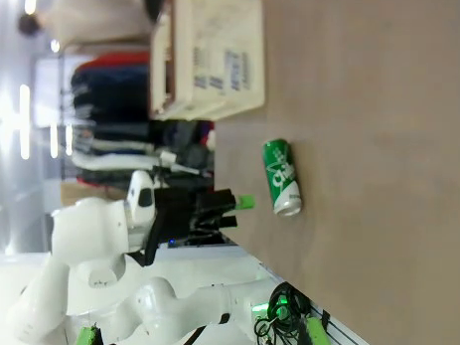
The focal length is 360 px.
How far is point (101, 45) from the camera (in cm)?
210.0
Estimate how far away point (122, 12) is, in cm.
213.5
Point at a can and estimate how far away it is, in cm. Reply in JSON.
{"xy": [277, 152], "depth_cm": 63.4}
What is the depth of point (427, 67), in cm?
31.7
